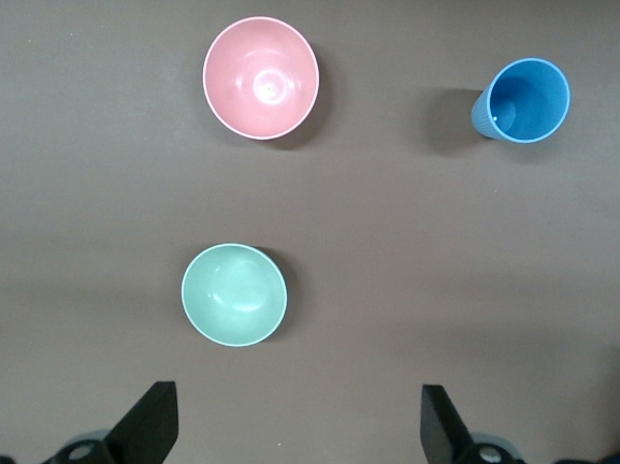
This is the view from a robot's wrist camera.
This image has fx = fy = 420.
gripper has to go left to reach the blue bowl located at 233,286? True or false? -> True
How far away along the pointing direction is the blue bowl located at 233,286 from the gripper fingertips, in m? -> Around 0.412 m forward.
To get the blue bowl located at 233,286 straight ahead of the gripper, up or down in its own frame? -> The gripper should go down.
